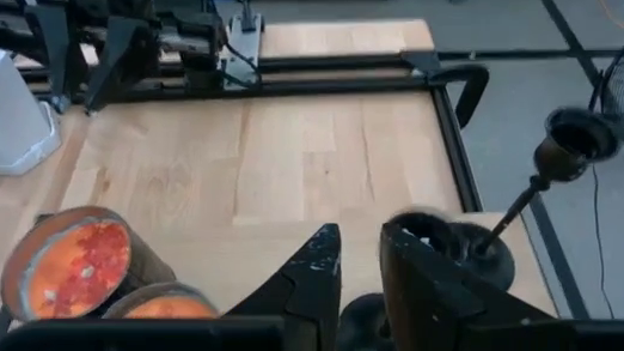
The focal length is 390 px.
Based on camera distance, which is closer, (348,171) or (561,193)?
(348,171)

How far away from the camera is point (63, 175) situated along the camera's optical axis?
55.1 centimetres

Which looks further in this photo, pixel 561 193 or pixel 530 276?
pixel 561 193

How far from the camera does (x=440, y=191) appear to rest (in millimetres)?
520

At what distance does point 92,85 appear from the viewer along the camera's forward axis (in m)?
0.276

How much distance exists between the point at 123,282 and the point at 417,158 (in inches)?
16.72

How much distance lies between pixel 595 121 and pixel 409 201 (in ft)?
1.114

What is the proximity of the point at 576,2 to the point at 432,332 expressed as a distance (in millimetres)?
2709

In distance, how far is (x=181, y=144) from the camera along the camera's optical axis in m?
0.577

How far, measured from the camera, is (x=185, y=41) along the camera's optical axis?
327 mm

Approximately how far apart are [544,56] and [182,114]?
1941 millimetres

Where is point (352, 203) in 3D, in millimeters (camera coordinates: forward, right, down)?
(515, 53, 36)

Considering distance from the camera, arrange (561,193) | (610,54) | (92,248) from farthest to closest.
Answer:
(610,54) → (561,193) → (92,248)

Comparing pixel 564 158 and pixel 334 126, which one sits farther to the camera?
pixel 334 126

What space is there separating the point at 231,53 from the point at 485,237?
1.660 ft

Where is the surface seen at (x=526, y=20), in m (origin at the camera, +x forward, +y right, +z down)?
(2.041, 1.152, -0.829)

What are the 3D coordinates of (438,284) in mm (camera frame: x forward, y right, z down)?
(69, 23, 20)

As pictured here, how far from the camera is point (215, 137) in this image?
22.93 inches

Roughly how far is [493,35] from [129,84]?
2.084 meters

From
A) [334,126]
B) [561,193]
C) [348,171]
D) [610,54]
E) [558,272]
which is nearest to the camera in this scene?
[558,272]

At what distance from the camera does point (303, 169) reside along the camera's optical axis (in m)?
0.547

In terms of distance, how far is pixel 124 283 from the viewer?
0.228 metres

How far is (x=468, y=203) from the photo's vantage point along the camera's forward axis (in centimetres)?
49.5
